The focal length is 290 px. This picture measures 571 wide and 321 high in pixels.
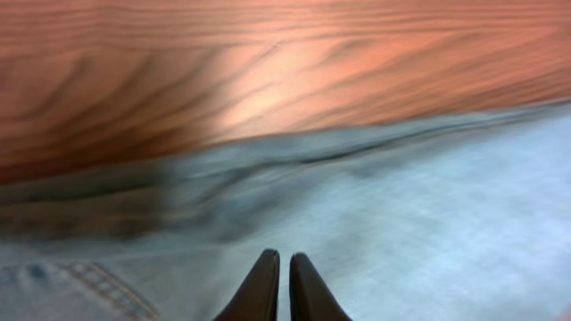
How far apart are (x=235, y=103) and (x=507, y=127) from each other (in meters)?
0.201

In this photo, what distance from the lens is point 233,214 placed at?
0.172 meters

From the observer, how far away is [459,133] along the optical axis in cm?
20.5

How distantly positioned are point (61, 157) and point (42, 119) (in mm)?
20

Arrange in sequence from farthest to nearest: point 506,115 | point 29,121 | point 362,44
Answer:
point 506,115 > point 362,44 > point 29,121

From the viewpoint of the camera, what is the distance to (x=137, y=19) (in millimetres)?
144

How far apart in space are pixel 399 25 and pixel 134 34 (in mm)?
153

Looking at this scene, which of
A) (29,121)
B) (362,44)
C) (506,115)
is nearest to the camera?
(29,121)

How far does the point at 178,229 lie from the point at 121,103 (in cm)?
7.5

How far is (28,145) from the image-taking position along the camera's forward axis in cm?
14.1

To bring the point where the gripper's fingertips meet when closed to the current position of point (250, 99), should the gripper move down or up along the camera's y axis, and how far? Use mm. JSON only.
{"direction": "up", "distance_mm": 69}

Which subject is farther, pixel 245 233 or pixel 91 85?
pixel 245 233

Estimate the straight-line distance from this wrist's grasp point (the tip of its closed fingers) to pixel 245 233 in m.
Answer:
0.084

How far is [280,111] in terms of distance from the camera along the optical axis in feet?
0.558

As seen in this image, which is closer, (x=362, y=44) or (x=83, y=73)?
(x=83, y=73)

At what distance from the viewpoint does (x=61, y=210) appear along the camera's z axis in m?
0.149

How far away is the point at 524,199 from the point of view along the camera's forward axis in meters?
0.227

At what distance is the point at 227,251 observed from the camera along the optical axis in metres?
0.175

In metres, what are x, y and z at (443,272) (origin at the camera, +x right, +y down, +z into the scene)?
(0.113, 0.080, 0.207)

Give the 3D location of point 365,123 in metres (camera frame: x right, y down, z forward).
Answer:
(0.050, -0.024, 0.185)

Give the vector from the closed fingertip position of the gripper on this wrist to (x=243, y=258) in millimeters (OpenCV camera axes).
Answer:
(-26, 26, 82)

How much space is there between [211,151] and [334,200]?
0.270ft

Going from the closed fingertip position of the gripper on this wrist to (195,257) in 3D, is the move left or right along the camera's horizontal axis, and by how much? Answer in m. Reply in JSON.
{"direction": "left", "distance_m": 0.053}

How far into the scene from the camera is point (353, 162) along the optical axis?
187mm

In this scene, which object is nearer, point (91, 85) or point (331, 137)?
point (91, 85)

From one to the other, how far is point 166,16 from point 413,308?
9.40 inches

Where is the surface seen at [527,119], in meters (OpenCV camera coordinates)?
(0.184, -0.032, 0.219)
